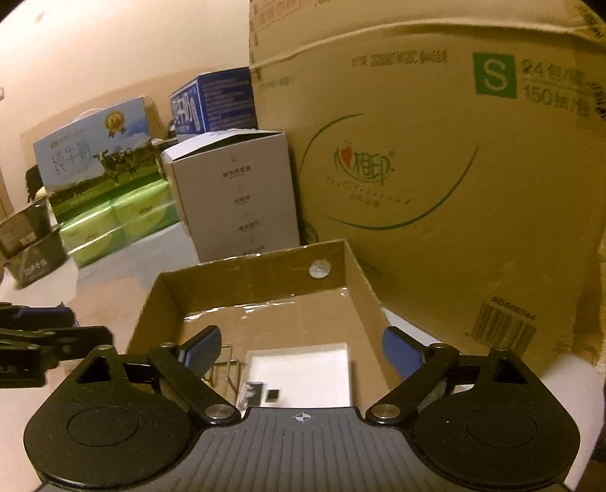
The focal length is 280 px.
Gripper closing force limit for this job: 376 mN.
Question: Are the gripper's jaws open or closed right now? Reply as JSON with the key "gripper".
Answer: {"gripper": "open"}

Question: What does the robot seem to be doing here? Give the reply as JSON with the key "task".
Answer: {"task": "reaching toward the items in an open cardboard box"}

Question: In this picture, how far from the camera is the shallow open cardboard tray at (242, 270)? Use centimeters.
Answer: Approximately 30.0cm.

Question: Could you estimate how far the point at (304, 126) is from the camera? Use centimeters.
Answer: Approximately 27.6cm.

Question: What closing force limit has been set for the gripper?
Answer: 376 mN

Question: what depth is the spot at (303, 372) at
Use centimeters.
Answer: Approximately 23.4cm.

Question: Are the camera and the point at (514, 246) less than 9.1cm apart? Reply YES or NO.
Answer: NO.

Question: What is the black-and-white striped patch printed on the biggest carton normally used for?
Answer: Scanning to identify the product

